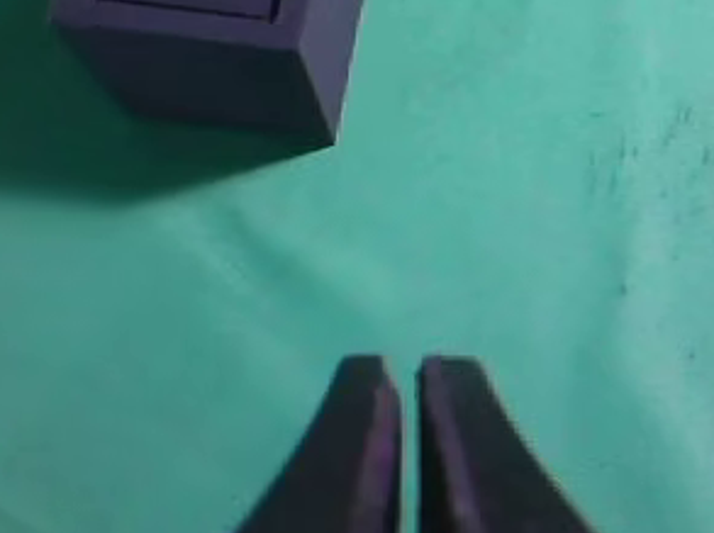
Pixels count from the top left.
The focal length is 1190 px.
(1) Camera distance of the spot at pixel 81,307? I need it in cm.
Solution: 42.3 cm
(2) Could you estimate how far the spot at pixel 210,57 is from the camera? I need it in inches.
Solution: 14.4 in
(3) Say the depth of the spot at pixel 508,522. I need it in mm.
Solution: 87 mm
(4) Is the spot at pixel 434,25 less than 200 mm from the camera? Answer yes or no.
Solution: No
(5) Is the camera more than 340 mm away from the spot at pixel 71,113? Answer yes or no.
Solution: Yes
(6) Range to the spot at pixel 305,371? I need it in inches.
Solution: 16.1 in
